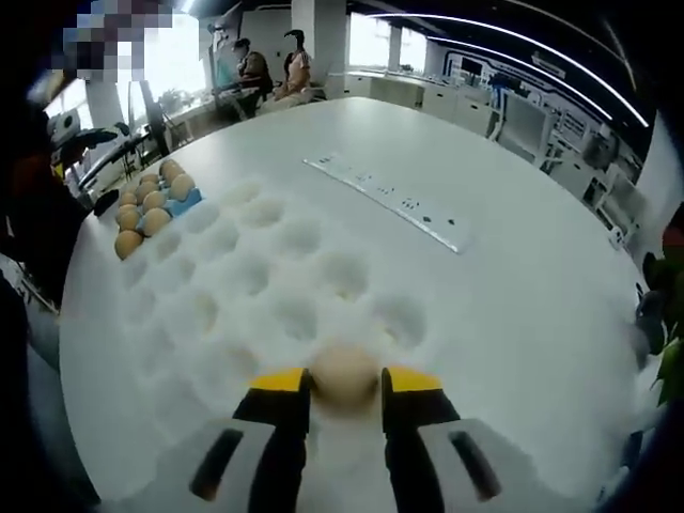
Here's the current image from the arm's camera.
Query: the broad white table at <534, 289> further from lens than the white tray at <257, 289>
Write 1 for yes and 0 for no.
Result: 1
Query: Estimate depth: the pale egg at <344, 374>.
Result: 10.0 centimeters
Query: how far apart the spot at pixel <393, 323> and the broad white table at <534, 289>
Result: 18.8 centimeters
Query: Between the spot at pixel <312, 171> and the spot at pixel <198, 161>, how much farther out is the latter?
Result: 6.4 centimeters
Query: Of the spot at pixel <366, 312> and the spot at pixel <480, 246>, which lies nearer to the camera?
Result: The spot at pixel <366, 312>
